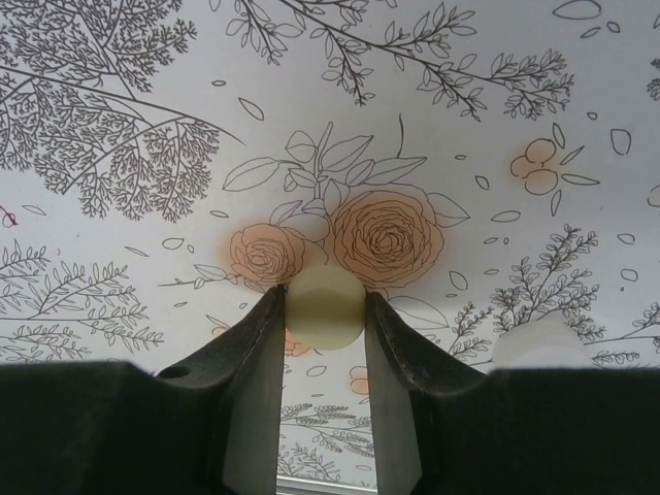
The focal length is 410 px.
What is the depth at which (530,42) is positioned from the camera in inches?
4.08

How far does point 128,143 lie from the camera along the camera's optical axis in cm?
12.6

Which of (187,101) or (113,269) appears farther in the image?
(113,269)

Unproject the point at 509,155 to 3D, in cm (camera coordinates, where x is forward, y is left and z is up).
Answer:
(11.9, -5.2, 2.7)

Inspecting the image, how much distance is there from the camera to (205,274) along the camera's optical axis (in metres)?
0.15

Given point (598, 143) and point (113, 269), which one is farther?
point (113, 269)

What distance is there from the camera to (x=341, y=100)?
11.4 centimetres

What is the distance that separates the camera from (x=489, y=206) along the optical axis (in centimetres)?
12.8

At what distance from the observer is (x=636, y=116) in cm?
11.1

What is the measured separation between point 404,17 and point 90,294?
0.488ft

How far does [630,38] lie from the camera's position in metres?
0.10

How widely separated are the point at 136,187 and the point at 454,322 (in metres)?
0.12

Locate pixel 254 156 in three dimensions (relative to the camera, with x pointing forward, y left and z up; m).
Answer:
(0.125, 0.024, 0.028)

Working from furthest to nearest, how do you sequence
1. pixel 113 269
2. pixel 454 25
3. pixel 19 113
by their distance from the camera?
pixel 113 269
pixel 19 113
pixel 454 25

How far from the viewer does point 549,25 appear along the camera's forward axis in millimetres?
101

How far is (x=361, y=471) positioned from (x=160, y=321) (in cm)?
12.9

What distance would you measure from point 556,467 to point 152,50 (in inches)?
4.98
